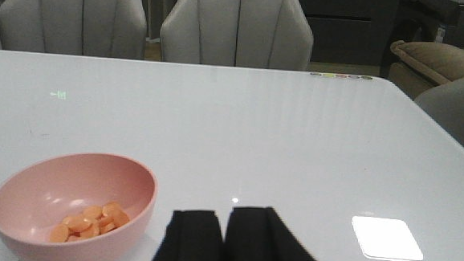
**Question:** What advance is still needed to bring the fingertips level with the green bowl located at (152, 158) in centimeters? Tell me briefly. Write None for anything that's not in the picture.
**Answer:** None

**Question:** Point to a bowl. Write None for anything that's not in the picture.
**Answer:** (73, 213)

